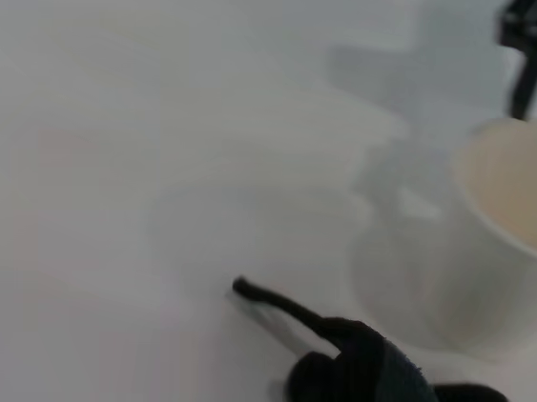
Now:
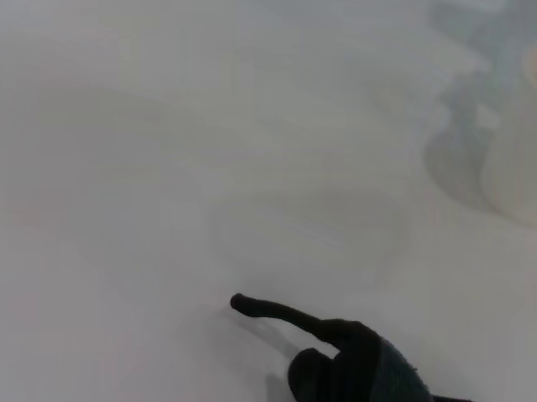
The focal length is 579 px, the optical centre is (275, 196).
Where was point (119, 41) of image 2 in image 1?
out of view
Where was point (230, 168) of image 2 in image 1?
[104, 350]
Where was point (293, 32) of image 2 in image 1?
[184, 121]
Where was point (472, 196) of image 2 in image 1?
[430, 333]
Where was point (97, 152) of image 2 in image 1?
out of view
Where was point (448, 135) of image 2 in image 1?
[389, 243]
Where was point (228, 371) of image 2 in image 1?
out of view
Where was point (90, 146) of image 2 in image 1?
out of view
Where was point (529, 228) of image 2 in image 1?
[506, 371]
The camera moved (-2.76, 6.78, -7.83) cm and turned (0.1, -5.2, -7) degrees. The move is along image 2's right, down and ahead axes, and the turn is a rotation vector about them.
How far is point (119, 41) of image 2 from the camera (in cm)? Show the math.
Same point in image 1: out of view, so can't triangulate
Depth by eye ≈ 36.5 cm
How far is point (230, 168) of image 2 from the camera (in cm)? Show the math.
Same point in image 1: (104, 350)
Lens distortion: small
With the camera's turn undone = (104, 350) rotated by (-0.1, 5.2, 7) degrees = (143, 329)
Shift in y = 329 - 168 = 161 px
Pixels from centre = 329 - 196 = 133 px
Depth = (focal length · move down - pixels from centre · move ahead) / shift = (579 · 6.78 - 133 · (-7.83)) / 161 = (3925.62 - (-1041.39)) / 161 = 4967.01 / 161 = 30.9 cm
